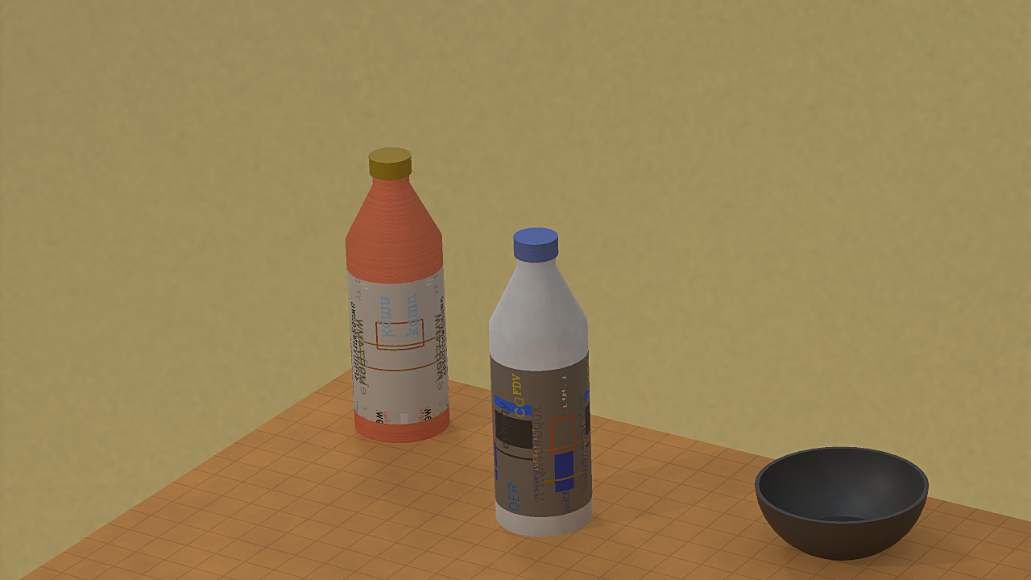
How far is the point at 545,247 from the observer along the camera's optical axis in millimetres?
2712

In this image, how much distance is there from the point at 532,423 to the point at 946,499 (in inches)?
82.12

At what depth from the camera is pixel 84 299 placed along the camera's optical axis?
17.666ft

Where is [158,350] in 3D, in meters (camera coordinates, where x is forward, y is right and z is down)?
(5.226, -0.459, 0.077)

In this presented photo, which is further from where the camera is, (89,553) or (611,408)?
(611,408)

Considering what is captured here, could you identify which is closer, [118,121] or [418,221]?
[418,221]

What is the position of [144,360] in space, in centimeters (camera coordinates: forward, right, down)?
(519.8, -47.4, 9.0)

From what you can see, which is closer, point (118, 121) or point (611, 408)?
point (611, 408)

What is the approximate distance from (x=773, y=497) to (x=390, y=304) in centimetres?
31.5

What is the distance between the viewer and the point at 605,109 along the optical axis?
235.09 inches

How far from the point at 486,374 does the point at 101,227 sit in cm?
74.8

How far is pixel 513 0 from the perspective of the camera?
642.5 centimetres

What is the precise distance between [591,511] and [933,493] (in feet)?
6.664

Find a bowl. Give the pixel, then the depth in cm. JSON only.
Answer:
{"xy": [842, 500], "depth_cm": 278.5}

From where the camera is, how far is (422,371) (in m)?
2.901

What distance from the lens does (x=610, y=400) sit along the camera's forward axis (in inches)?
198.53

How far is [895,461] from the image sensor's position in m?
2.771

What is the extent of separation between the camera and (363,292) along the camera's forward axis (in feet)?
9.449
